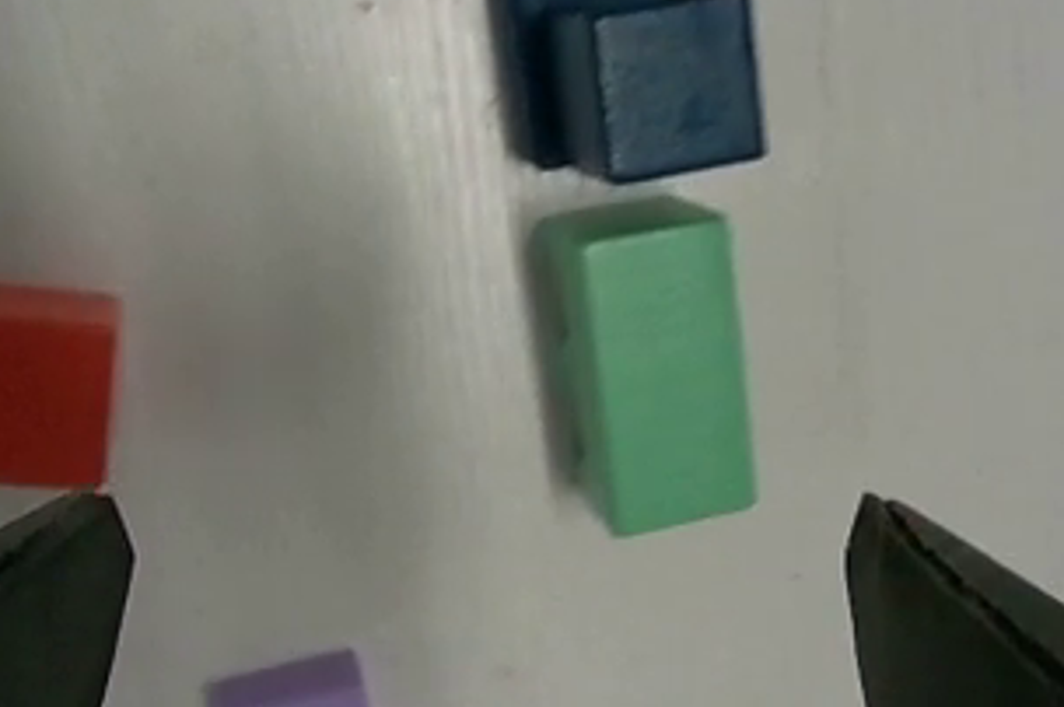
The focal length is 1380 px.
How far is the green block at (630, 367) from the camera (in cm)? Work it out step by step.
True span ≈ 3.5 cm
Edge pixels: (561, 380), (740, 349)
Span in the image = √((740 - 561)² + (380 - 349)²) = 182 px
Distance = focal length × true span / span in the image = 1380 × 3.5 / 182 = 26.5 cm
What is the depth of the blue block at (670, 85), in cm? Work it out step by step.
True span ≈ 3.3 cm
Edge pixels: (562, 102), (753, 73)
Span in the image = √((753 - 562)² + (102 - 73)²) = 193 px
Distance = focal length × true span / span in the image = 1380 × 3.3 / 193 = 23.6 cm
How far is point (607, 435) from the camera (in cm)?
25.9
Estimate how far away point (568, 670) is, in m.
0.302
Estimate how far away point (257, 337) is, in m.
0.268
